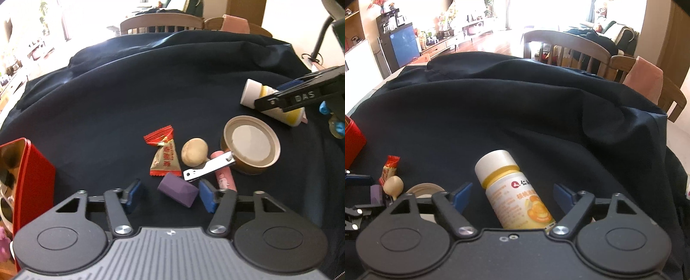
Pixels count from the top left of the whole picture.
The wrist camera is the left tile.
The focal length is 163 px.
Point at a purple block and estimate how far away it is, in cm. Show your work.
Location: (178, 192)
Endpoints: (162, 179), (194, 199)
Size in pixels = sqrt((194 - 162)**2 + (199 - 179)**2) = 38 px
Actual size ~ 3.7 cm
Depth = focal length * actual size / size in pixels = 163 * 3.7 / 38 = 15.9 cm
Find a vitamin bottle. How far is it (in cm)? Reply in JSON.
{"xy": [251, 94], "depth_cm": 21.0}
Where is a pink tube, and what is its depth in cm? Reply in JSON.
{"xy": [224, 175], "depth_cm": 15.7}
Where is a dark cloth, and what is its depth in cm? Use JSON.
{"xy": [129, 97], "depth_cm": 23.6}
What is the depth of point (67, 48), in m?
2.581
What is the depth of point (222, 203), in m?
0.085
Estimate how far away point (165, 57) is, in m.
0.242
